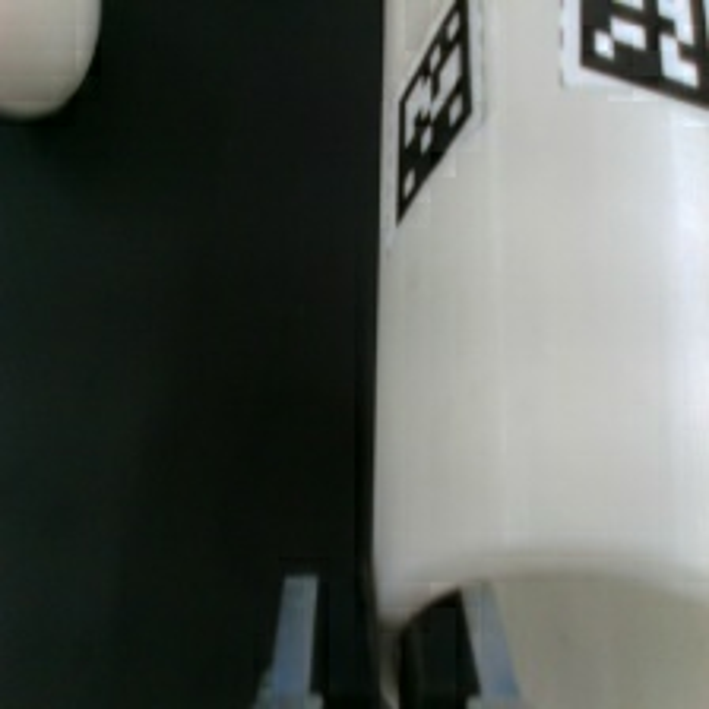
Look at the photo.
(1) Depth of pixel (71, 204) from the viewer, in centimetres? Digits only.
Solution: 21.1
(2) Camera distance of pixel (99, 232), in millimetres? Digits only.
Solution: 209
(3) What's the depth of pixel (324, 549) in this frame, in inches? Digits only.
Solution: 7.6
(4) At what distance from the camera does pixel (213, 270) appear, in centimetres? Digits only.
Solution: 21.1
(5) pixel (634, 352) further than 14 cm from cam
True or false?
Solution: False.
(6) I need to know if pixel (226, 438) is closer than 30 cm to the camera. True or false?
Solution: True.
